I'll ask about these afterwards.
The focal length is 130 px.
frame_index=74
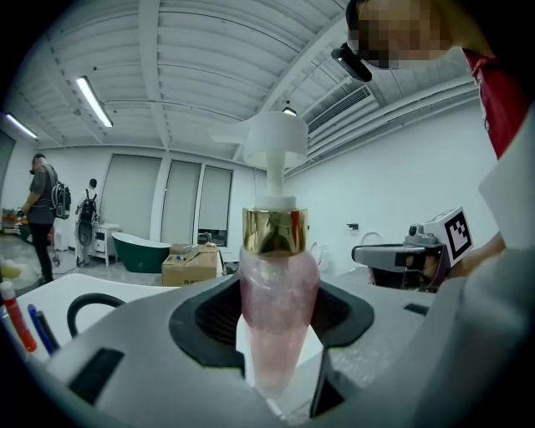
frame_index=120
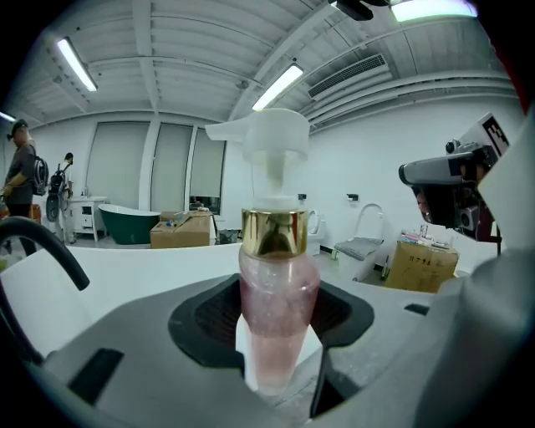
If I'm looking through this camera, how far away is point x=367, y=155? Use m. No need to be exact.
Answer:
approximately 1.7 m
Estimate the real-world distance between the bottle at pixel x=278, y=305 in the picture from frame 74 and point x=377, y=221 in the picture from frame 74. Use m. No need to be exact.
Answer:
approximately 2.3 m
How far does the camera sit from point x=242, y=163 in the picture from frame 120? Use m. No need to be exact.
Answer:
approximately 3.2 m
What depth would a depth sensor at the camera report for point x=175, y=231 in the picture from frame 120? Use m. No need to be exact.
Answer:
approximately 1.3 m
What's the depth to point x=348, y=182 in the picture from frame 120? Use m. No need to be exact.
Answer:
approximately 2.0 m
